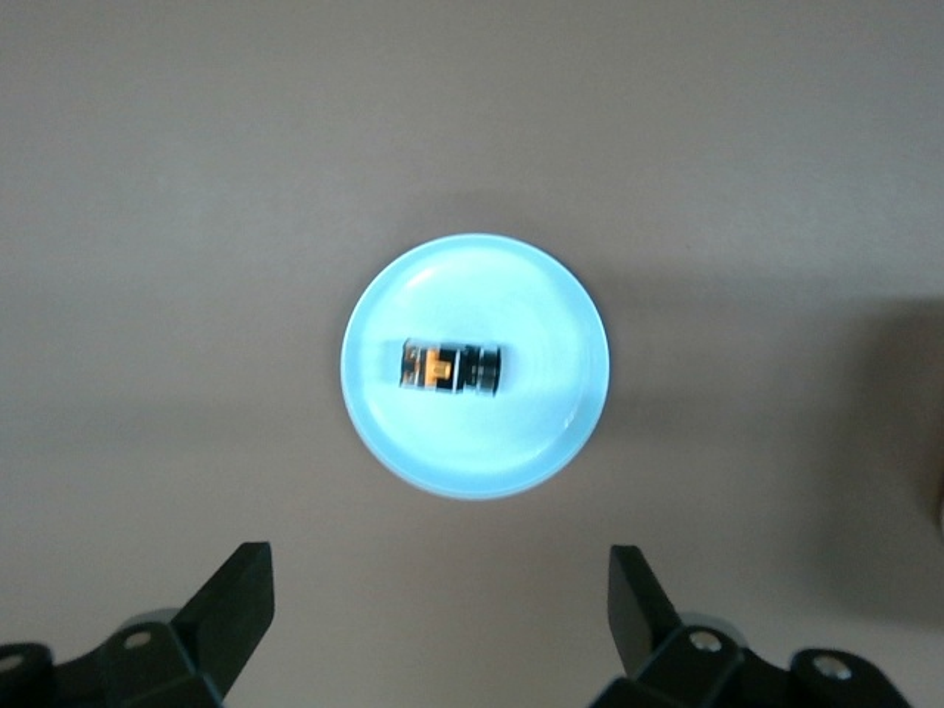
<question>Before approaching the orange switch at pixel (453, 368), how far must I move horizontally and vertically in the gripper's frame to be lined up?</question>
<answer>Left by 0.2 inches, up by 1.5 inches.</answer>
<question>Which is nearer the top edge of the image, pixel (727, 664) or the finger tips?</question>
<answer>The finger tips.</answer>
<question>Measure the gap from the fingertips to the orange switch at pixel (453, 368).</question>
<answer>8.8 inches.</answer>
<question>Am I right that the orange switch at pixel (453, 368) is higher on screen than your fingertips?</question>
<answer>Yes.</answer>
